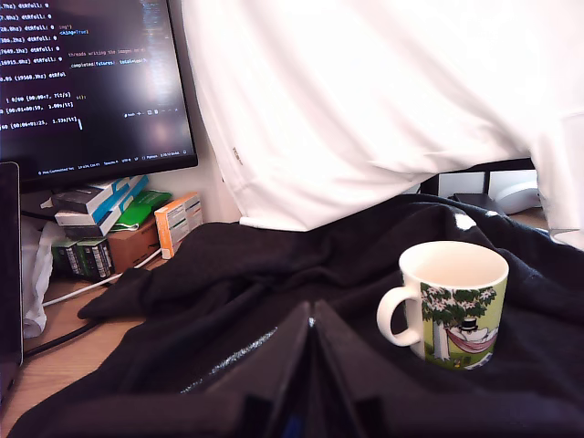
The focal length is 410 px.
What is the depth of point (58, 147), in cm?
50.9
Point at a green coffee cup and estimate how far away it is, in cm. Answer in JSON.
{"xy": [453, 302], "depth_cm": 30.4}
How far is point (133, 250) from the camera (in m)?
0.54
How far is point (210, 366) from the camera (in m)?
0.36
